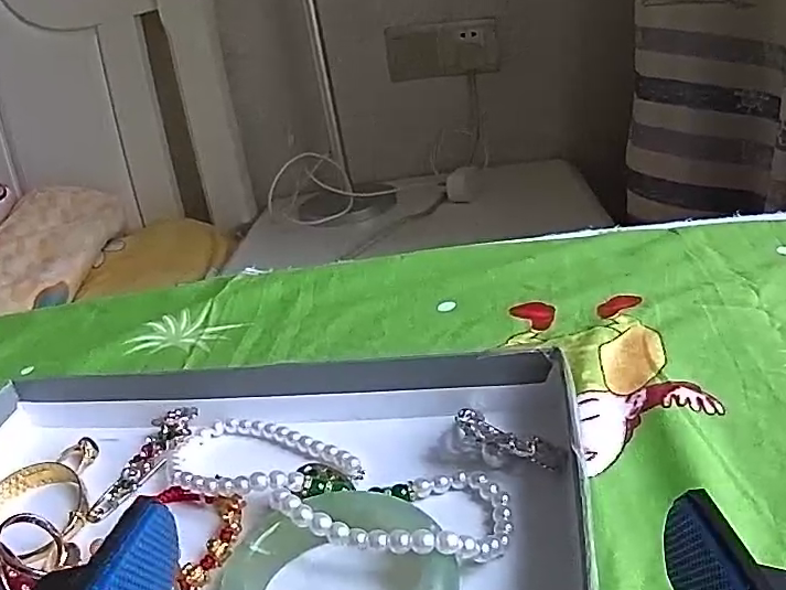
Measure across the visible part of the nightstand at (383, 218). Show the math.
Physical size ~ 50.9 cm
Edge pixels: (245, 236), (590, 192)
Size in pixels = sqrt((590 - 245)**2 + (236 - 192)**2) = 348 px
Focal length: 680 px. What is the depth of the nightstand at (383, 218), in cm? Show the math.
Depth = focal length * physical size / size in pixels = 680 * 50.9 / 348 = 99.5 cm
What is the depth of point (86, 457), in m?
0.294
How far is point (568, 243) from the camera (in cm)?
44.2
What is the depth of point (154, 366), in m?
0.380
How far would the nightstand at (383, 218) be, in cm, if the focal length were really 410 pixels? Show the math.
Depth = focal length * physical size / size in pixels = 410 * 50.9 / 348 = 60.0 cm
